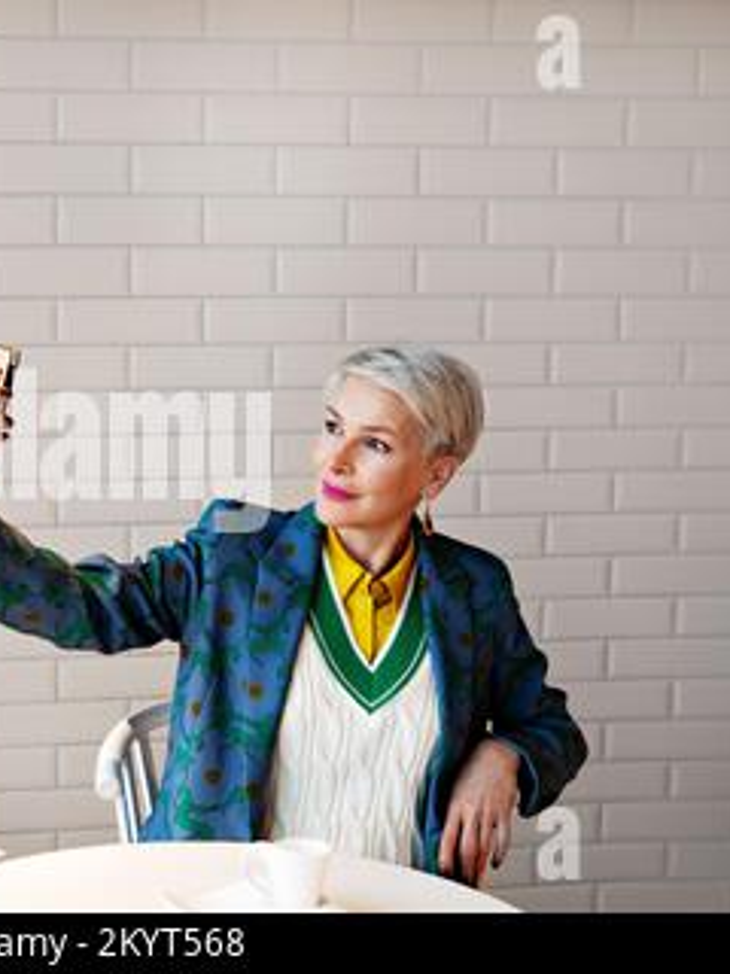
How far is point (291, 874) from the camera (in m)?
1.76
